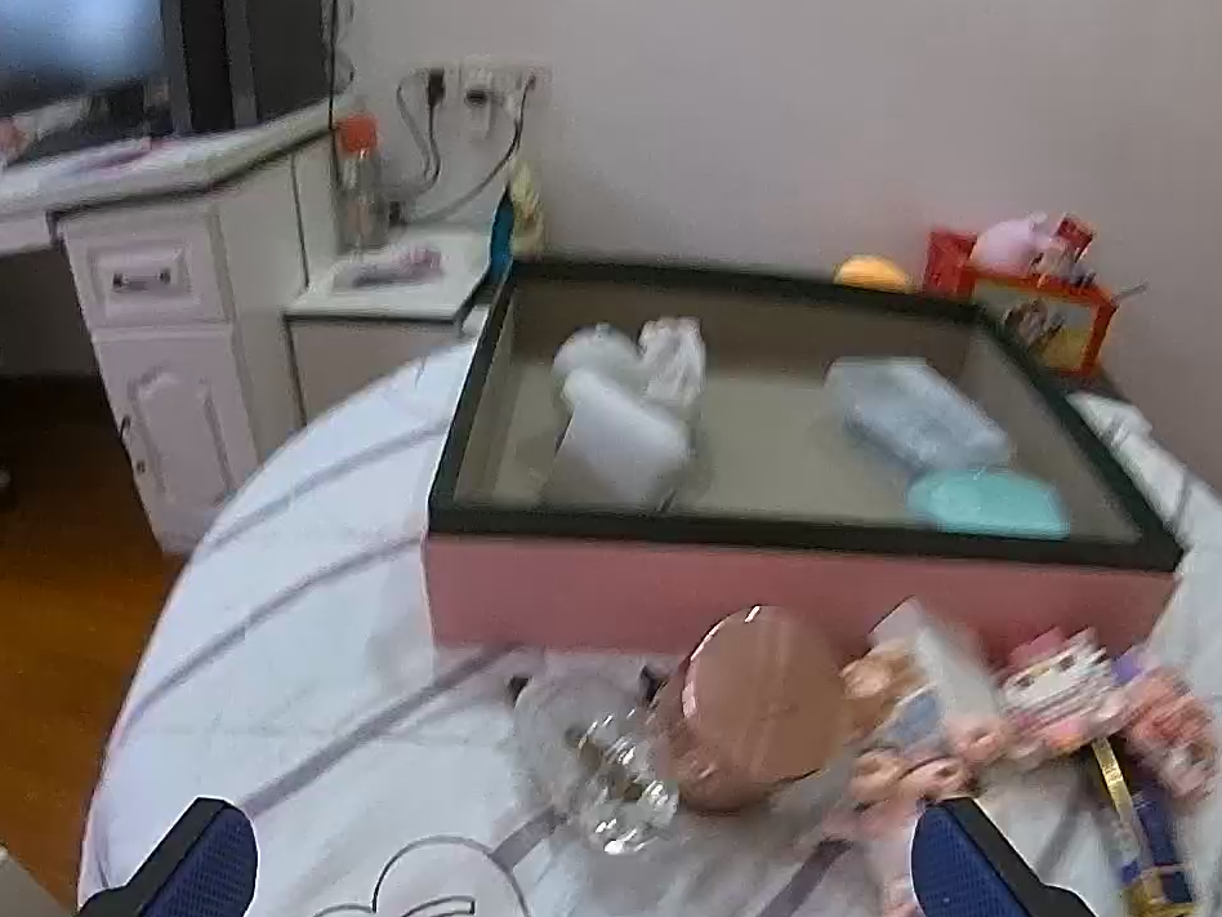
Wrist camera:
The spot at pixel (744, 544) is 47mm above the bed.
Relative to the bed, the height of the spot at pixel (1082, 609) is 27mm.
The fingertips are 84mm off the bed.
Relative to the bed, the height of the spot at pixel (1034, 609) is 26mm.
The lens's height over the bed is 196mm.
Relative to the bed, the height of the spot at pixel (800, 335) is 23mm.
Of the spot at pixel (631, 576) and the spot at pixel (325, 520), the spot at pixel (631, 576) is higher.
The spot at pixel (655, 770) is 18mm above the bed.
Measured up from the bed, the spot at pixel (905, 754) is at 29mm.
